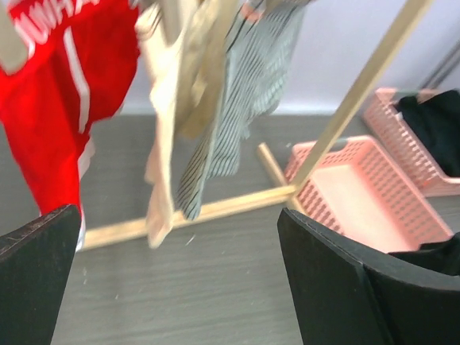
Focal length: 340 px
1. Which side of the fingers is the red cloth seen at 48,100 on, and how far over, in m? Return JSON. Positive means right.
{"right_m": -0.086}
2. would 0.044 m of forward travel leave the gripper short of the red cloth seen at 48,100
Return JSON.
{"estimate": true}
